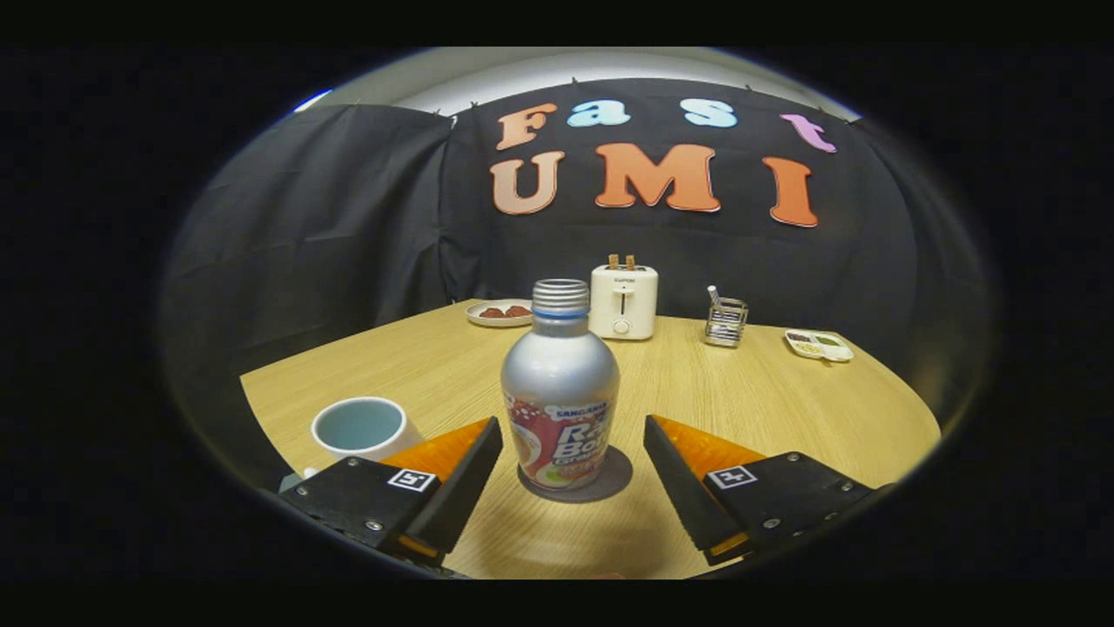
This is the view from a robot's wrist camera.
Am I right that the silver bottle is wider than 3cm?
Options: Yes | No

Yes

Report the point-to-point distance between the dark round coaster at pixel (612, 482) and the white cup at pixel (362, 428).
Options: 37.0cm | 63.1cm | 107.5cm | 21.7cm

21.7cm

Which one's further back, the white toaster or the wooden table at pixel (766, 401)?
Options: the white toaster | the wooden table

the white toaster

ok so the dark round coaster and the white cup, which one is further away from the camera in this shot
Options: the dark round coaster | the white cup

the dark round coaster

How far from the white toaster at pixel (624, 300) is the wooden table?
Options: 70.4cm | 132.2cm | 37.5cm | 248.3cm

37.5cm

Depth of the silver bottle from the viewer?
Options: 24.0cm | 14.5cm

14.5cm

